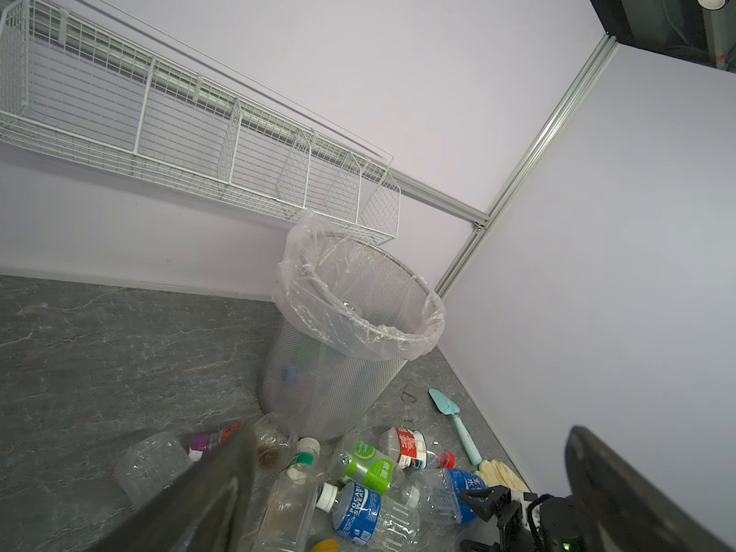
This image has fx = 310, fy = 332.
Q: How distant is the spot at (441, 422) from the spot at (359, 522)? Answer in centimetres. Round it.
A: About 36 cm.
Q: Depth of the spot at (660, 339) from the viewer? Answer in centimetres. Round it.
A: About 61 cm.
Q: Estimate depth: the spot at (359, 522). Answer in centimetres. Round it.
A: About 46 cm.
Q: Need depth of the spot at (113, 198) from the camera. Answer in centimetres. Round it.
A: About 60 cm.
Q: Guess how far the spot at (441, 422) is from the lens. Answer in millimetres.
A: About 760 mm.
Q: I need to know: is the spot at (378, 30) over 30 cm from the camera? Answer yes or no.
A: Yes.
